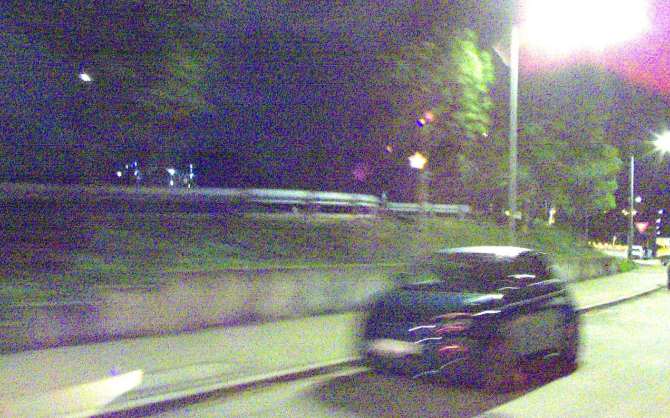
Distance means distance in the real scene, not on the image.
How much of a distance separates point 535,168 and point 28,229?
21194 mm

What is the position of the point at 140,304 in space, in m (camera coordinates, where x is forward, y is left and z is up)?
(7.15, 2.78, -1.31)

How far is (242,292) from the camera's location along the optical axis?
8.53 meters

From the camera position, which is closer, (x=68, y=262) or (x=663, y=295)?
(x=68, y=262)

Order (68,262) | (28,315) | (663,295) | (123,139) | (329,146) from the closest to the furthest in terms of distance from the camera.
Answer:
(28,315) → (68,262) → (123,139) → (663,295) → (329,146)

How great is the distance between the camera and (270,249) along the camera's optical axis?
1012 cm

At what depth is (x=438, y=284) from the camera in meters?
6.35

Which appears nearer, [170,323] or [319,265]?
[170,323]

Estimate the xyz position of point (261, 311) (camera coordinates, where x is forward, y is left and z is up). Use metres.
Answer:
(8.83, 1.28, -1.70)

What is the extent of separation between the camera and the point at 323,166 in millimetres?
69692

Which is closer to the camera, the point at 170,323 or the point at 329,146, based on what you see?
the point at 170,323

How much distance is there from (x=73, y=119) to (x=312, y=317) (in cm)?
1295

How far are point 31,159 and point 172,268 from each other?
40.1ft

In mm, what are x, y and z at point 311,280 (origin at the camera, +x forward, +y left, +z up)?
(9768, 464, -1296)

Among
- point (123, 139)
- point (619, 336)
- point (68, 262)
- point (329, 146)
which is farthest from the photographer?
point (329, 146)

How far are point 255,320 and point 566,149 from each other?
64.9 feet

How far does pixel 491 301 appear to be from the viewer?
5739mm

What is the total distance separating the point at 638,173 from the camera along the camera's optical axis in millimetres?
39847

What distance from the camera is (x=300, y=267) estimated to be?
958 cm

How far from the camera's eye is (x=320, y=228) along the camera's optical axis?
12.4m

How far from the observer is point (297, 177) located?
238 feet

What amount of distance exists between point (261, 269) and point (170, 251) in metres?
1.60

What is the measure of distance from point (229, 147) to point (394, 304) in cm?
7282
